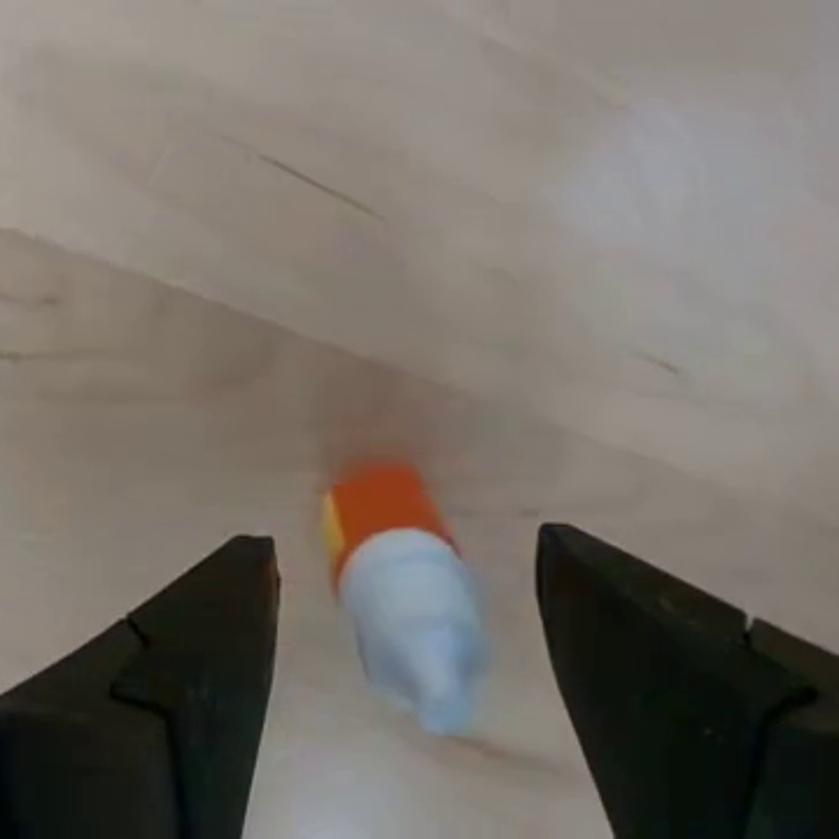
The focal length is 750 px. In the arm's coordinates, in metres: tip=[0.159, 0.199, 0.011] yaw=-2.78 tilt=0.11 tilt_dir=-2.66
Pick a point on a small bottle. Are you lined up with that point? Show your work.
Small bottle: pixel (402, 590)
Going straight down, the gripper lands at: (411, 550)
Error right in the image ≈ -0.005 m
Error up in the image ≈ 0.005 m, after correcting for the viewing angle (in raw pixels, the point is below the landing spot)
Image right, in the arm's axes = (cos(yaw), sin(yaw)) = (cos(-2.78), sin(-2.78)) = (-0.935, -0.354)
Image up, in the arm's axes = (-sin(yaw), cos(yaw)) = (0.354, -0.935)
Move = error right * image right + error up * image up = -0.005 * (-0.935, -0.354) + 0.005 * (0.354, -0.935) = (0.006, -0.003) m
Target = tip + move = (0.159, 0.199) + (0.006, -0.003) = (0.165, 0.196) m
Length of the move = sqrt(0.006^2 + (-0.003)^2) = 0.007 m
Lined up (within 0.02 m)? 0.007 < 0.02, so yes
